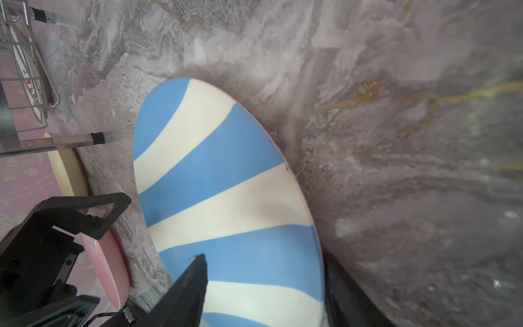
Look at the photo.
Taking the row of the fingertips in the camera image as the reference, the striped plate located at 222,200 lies above it.
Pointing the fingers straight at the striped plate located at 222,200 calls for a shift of 27 mm to the left and 10 mm up.
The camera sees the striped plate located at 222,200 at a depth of 123 mm.
